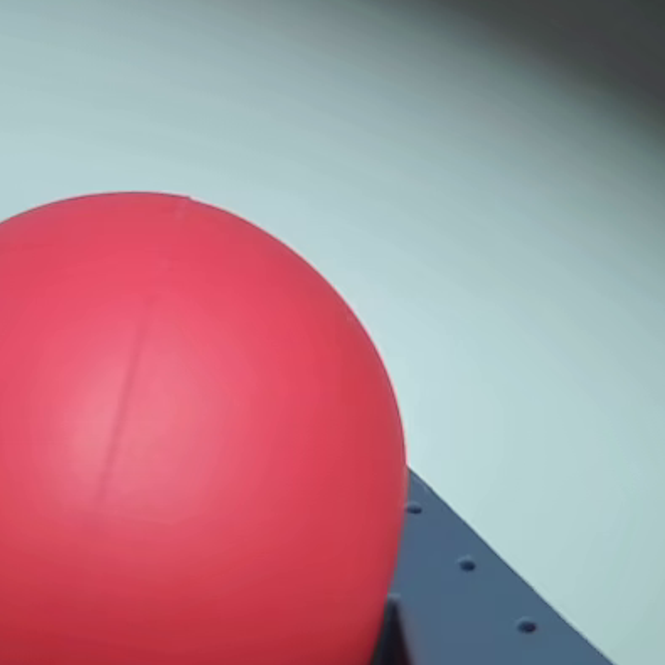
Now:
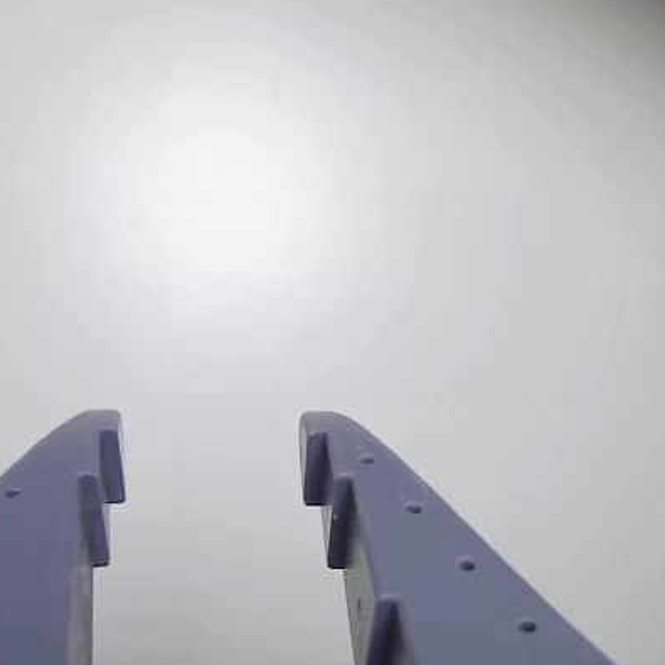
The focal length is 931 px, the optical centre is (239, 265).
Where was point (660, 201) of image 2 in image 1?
out of view
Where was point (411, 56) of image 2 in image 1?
[463, 287]
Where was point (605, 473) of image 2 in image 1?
out of view
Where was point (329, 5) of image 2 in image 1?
[365, 229]
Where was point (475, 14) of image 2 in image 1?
[535, 232]
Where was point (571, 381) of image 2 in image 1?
[649, 649]
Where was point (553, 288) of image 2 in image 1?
[629, 548]
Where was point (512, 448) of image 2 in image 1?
out of view
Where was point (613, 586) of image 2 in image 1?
out of view
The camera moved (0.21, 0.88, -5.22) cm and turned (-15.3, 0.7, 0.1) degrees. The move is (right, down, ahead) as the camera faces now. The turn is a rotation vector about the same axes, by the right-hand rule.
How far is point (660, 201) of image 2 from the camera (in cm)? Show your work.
Same point in image 1: out of view, so can't triangulate
Depth by eye ≈ 29.9 cm
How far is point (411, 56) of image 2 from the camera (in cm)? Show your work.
Same point in image 1: (463, 287)
Lens distortion: too large to triangulate
Depth by eye ≈ 30.7 cm
